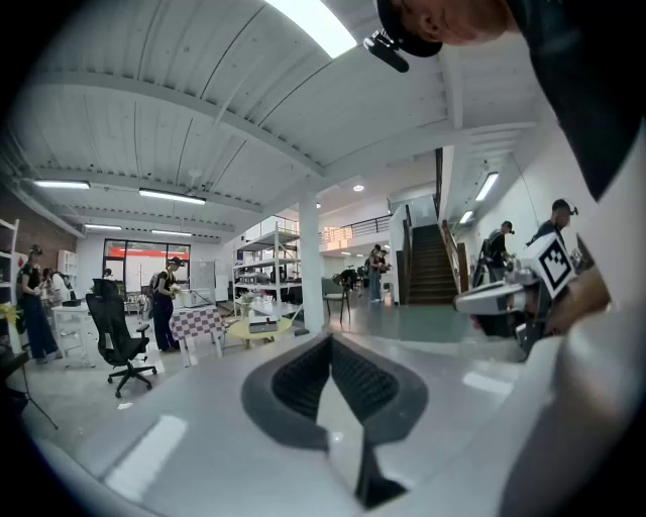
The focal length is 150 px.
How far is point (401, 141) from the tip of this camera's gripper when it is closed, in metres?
2.378

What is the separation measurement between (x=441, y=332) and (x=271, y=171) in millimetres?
3613

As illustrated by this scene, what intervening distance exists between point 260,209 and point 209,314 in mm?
2629

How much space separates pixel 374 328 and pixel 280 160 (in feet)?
9.939

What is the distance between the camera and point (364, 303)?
12.863 feet

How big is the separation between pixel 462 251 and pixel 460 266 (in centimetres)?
29.9

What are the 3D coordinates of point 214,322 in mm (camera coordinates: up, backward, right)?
(-904, -1748, -1559)

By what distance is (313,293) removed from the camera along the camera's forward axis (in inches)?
93.49

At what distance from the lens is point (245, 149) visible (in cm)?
171.3

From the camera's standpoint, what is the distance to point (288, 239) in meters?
2.875

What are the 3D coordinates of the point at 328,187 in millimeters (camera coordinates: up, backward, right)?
(1214, -2477, 35)

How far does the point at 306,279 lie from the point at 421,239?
526.8 cm

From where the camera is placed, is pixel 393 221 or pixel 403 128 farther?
pixel 393 221

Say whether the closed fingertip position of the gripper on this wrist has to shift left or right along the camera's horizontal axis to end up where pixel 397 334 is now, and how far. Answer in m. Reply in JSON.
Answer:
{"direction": "right", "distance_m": 0.990}

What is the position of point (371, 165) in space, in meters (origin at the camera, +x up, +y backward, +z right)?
(1.306, -1.903, 0.638)

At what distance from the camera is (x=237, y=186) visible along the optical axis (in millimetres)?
2542

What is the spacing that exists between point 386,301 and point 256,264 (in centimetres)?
330.4

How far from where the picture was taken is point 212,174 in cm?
202.7

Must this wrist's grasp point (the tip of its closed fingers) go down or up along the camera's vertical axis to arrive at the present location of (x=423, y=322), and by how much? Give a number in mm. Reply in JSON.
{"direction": "down", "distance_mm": 1013}

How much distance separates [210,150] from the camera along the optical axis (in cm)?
154.4

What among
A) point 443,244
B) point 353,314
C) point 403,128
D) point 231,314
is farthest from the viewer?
point 443,244

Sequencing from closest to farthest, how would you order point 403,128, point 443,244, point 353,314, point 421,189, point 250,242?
point 403,128, point 250,242, point 353,314, point 443,244, point 421,189

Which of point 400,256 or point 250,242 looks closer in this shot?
point 250,242

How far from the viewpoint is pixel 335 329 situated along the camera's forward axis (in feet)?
7.734

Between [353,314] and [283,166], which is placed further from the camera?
[353,314]

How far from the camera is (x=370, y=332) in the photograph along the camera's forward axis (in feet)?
6.923

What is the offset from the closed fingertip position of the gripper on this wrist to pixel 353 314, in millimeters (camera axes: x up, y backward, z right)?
(-1152, -2981, 570)
